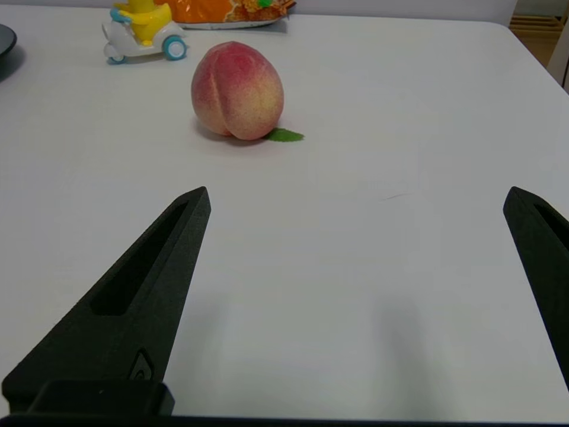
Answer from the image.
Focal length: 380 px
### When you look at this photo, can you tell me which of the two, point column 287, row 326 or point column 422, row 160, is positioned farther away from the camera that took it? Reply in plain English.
Point column 422, row 160, I'd say.

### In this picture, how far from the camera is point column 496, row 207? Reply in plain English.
Point column 496, row 207 sits about 25.4 centimetres away.

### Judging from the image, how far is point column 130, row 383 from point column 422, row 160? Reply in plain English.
It comes to 27.6 centimetres.

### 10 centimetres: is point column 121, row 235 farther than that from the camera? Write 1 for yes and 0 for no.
1

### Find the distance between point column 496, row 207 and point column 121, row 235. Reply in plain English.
roughly 25.0 centimetres

